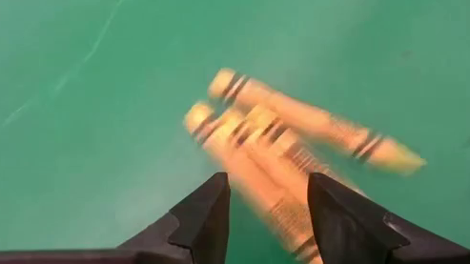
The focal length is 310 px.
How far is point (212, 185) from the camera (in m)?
0.093
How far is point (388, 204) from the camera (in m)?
0.135
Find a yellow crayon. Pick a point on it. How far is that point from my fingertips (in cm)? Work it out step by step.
Where the fingertips would meet: at (268, 188), depth ≈ 11.0 cm
Yellow crayon: at (372, 147), depth ≈ 14.2 cm
Forward = object depth - fingertip depth = 14.2 - 11.0 = 3.2 cm
Right of the fingertips ≈ 5.1 cm
Down from the fingertips ≈ -1.3 cm
Distance = sqrt(forward^2 + right^2 + down^2) = sqrt(3.2^2 + 5.1^2 + (-1.3)^2) = 6.2 cm
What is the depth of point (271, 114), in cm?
14.2
